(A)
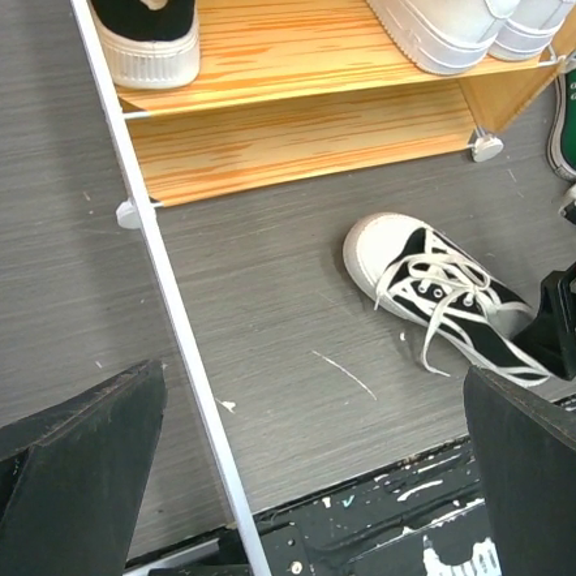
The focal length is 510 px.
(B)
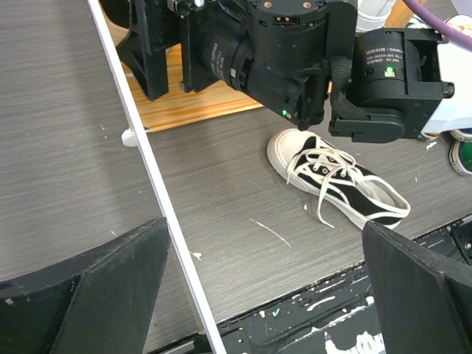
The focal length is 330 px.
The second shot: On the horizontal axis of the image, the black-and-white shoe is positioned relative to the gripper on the right.
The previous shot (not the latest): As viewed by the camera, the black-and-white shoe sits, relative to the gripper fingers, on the right.
